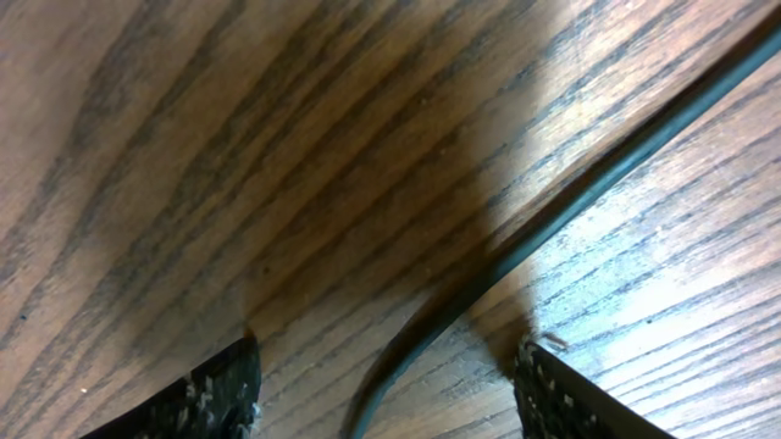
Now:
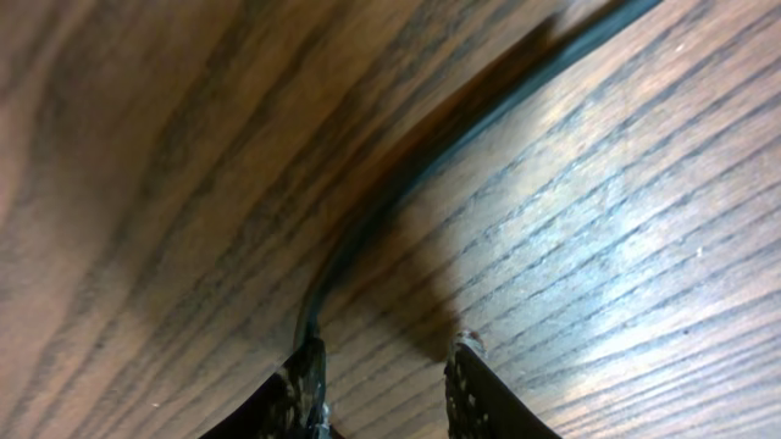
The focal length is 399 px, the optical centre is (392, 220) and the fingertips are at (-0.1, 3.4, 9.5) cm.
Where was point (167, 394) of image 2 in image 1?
[97, 377]
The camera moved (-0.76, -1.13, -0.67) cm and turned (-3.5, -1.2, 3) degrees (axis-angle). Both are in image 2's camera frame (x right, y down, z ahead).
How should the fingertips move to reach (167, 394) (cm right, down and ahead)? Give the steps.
Same point in image 1: (97, 377)
Lens distortion: small
With the camera's turn undone = (97, 377) rotated by (3.5, 1.2, -3) degrees = (124, 362)
Shift in x = 124 - 167 = -43 px
Pixels from centre = 124 - 392 = -268 px
Depth = (focal length · move right - pixels from centre · move ahead) / shift = (399 · (-0.76) - (-268) · (-0.67)) / (-43) = (-303.24 - 179.56) / (-43) = -482.8 / (-43) = 11.2 cm
Right of the camera = (x - centre x) · depth / focal length = (167 - 392) · 11.2 / 399 = -6.3 cm
Down from the camera = (y - centre y) · depth / focal length = (394 - 220) · 11.2 / 399 = 4.9 cm
From the fingertips = (right, down, depth) - fingertips = (-6.3, 4.9, 11.2) - (-0.1, 3.4, 9.5) = (-6.2, 1.5, 1.7) cm
Would closing now pinch that exact spot? no
